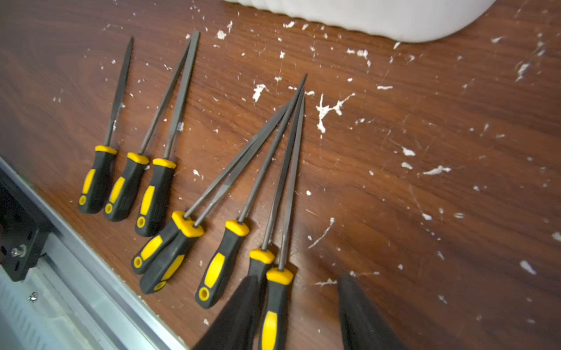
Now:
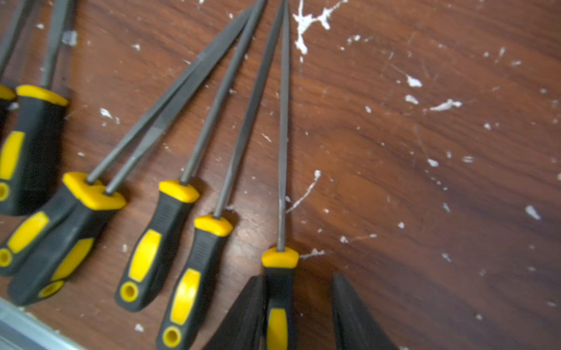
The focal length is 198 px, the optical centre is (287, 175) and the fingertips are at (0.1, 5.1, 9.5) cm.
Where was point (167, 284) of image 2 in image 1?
[225, 292]
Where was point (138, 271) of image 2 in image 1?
[210, 280]
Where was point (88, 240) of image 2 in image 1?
[182, 256]
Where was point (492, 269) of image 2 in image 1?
[488, 315]
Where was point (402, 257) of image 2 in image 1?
[402, 294]
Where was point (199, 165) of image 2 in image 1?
[250, 209]
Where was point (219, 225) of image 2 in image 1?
[265, 255]
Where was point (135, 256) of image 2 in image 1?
[209, 270]
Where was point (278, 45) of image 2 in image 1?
[304, 127]
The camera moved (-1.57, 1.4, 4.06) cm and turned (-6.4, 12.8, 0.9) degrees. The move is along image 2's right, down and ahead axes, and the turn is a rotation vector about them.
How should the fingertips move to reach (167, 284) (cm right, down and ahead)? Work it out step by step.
Match in image 1: (225, 292)
Lens distortion: small
Without the rotation = (225, 292) rotated by (6.4, -12.8, -0.9) degrees = (179, 275)
Parallax in x = 179 - 167 = 12 px
Pixels from centre = 179 - 287 = -108 px
Depth = (focal length * move right - pixels from centre * move ahead) / parallax = (198 * (-1.57) - (-108) * 4.06) / 12 = (-310.86 - (-438.48)) / 12 = 127.62 / 12 = 10.6 cm
Right of the camera: about -6.5 cm
Down from the camera: about 5.5 cm
From the fingertips = (right, down, depth) - fingertips = (-6.5, 5.5, 10.6) - (0.1, 5.1, 9.5) = (-6.6, 0.4, 1.1) cm
Between the fingers? no
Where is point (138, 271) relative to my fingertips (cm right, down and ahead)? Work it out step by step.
Match in image 1: (210, 280)
Lens distortion: small
Without the rotation = (210, 280) rotated by (6.4, -12.8, -0.9) degrees = (161, 265)
Parallax in x = 161 - 138 = 23 px
Pixels from centre = 161 - 287 = -126 px
Depth = (focal length * move right - pixels from centre * move ahead) / parallax = (198 * (-1.57) - (-126) * 4.06) / 23 = (-310.86 - (-511.56)) / 23 = 200.7 / 23 = 8.7 cm
Right of the camera: about -6.7 cm
Down from the camera: about 4.0 cm
From the fingertips = (right, down, depth) - fingertips = (-6.7, 4.0, 8.7) - (0.1, 5.1, 9.5) = (-6.8, -1.1, -0.8) cm
Between the fingers? no
